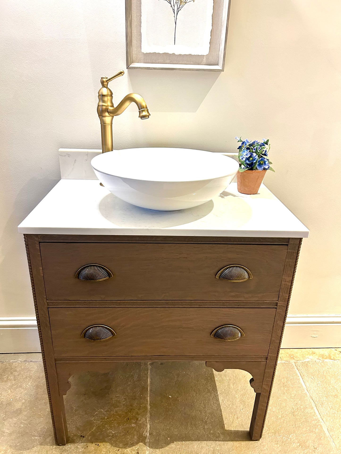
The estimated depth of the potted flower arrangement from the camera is 4.7 ft.
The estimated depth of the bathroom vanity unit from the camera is 4.2 ft.
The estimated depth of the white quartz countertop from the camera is 4.1 ft.
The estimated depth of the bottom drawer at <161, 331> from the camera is 4.4 ft.
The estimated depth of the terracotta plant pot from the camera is 4.7 ft.
